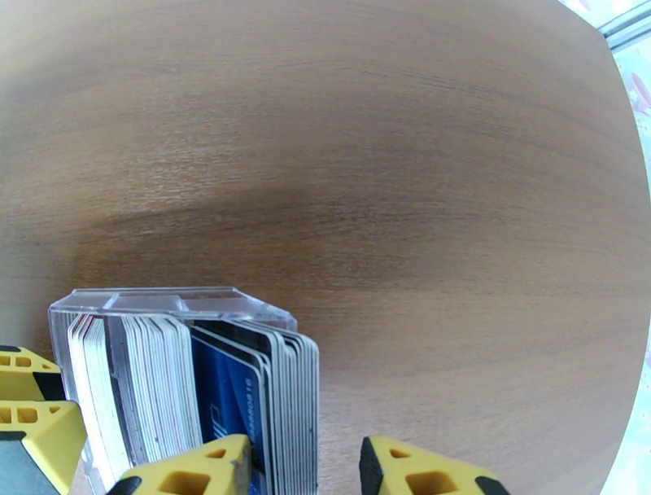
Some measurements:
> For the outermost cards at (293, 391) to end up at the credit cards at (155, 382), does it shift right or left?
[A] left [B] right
A
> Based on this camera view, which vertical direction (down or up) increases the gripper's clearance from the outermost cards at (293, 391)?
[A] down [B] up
A
